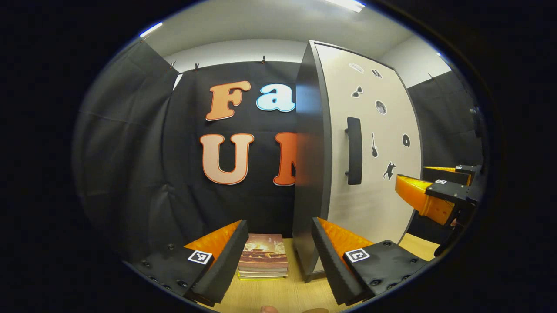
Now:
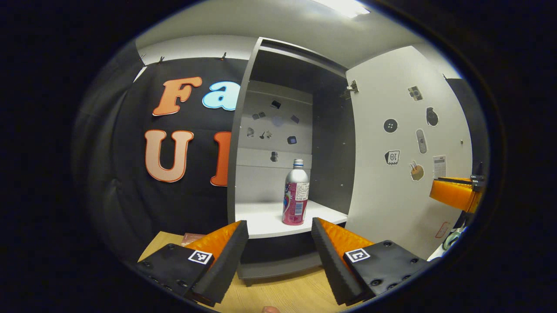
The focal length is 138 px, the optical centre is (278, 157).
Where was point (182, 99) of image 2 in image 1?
[235, 103]
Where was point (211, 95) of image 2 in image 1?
[264, 98]
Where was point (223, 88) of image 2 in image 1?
[274, 91]
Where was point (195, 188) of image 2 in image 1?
[257, 189]
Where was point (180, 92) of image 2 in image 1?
[231, 96]
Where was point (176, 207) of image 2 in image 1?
[236, 208]
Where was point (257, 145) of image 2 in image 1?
hidden
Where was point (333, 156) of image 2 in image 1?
hidden
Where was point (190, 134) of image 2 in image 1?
[251, 137]
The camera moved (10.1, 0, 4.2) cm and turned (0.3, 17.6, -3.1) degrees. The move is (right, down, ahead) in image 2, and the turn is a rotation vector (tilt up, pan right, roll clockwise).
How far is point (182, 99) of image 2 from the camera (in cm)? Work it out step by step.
Same point in image 1: (235, 103)
Lens distortion: too large to triangulate
Estimated depth ≈ 59.3 cm
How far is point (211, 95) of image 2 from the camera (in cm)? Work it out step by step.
Same point in image 1: (264, 98)
Lens distortion: too large to triangulate
Estimated depth ≈ 66.0 cm
